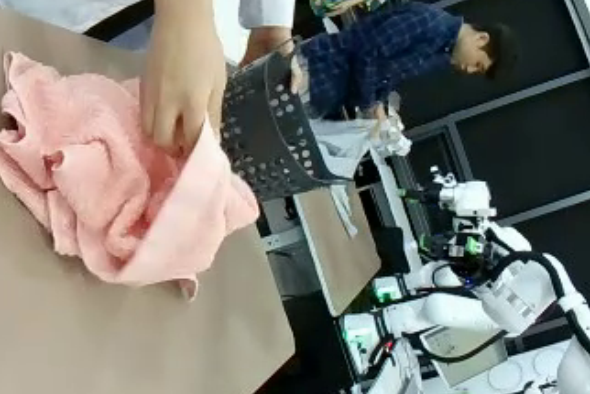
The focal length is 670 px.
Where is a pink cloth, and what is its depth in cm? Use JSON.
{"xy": [145, 213], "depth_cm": 79.7}
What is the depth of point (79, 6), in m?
0.841
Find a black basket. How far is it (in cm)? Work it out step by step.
Pixel: (266, 138)
Edges: (243, 67), (296, 192)
Apparent span = sqrt((296 - 243)^2 + (192 - 67)^2) = 136 px
Real span ≈ 21.4 cm
Distance = focal length * real span / apparent span = 670 * 21.4 / 136 = 105.4 cm
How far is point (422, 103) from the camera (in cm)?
476.5
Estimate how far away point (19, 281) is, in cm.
62.9
